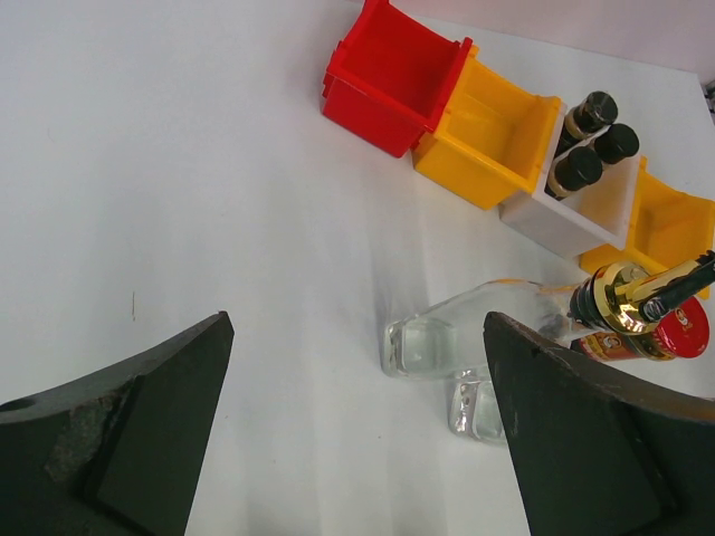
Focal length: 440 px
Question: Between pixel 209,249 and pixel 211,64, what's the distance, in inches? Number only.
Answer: 8.2

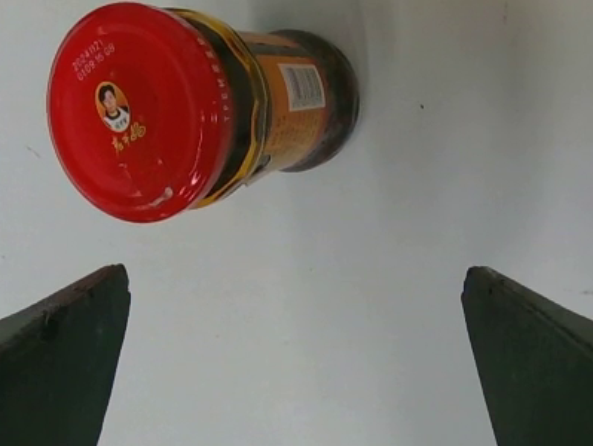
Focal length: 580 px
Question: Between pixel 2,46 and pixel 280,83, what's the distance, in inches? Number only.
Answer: 10.0

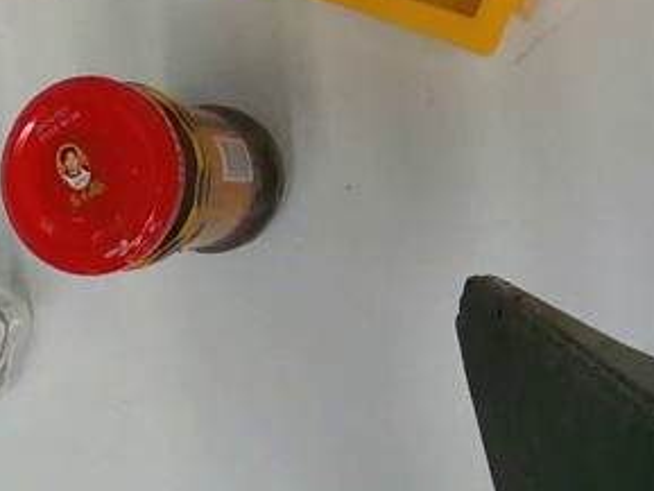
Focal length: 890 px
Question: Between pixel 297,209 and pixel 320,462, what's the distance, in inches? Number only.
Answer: 4.5

